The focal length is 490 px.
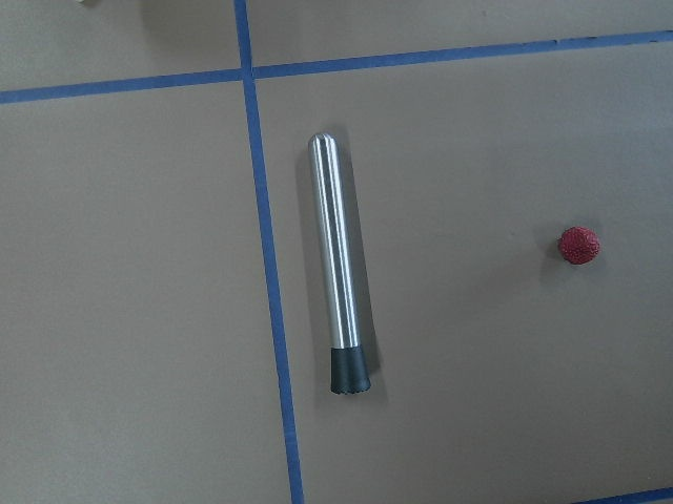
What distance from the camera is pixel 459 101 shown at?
416 mm

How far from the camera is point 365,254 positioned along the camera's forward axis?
1.343 ft

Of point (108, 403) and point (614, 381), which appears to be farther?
point (614, 381)

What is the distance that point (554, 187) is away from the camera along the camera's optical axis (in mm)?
420

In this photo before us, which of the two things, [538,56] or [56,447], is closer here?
[56,447]

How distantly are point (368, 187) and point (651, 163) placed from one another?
25.0cm

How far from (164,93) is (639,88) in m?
0.408

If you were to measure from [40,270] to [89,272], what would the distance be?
0.128 feet

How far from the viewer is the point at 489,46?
419 mm

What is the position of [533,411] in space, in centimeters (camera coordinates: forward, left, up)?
(41.5, -16.7, -13.3)

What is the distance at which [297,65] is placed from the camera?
0.408 m

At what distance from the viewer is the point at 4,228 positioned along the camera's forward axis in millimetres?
392

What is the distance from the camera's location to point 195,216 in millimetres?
401

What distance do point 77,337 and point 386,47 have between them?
1.146 ft

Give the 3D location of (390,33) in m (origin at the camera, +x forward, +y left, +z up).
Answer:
(0.414, -0.045, 0.188)

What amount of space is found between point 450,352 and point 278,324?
5.76 inches

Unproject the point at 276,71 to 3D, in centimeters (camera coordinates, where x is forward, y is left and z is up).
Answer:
(40.7, 5.1, 15.3)

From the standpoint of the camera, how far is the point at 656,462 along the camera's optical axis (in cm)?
42.1

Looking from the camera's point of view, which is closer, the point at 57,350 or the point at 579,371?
the point at 57,350

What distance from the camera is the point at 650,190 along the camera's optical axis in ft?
1.395

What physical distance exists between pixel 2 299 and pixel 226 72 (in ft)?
0.845
